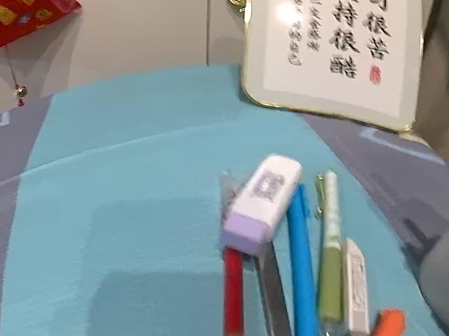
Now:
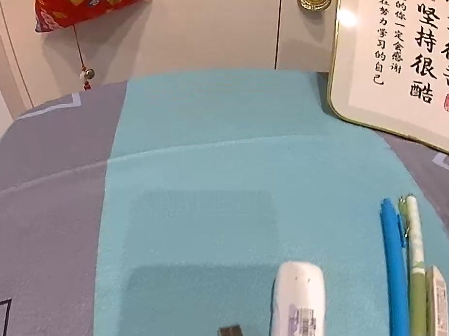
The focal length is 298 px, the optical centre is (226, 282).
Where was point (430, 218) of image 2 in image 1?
[355, 193]
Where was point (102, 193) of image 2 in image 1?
[14, 206]
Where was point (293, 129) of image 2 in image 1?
[202, 121]
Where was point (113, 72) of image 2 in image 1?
[47, 87]
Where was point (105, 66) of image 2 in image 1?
[40, 81]
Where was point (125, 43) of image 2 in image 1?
[58, 56]
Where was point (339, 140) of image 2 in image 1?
[251, 125]
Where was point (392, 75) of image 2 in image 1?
[309, 54]
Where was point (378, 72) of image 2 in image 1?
[294, 53]
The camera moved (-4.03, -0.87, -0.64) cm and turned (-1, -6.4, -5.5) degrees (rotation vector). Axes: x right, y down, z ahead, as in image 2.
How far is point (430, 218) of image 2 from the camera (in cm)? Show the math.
Same point in image 1: (355, 193)
Lens distortion: too large to triangulate
Depth by eye ≈ 18.7 cm
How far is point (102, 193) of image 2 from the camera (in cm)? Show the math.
Same point in image 1: (14, 206)
Lens distortion: too large to triangulate
Depth by eye ≈ 19.4 cm
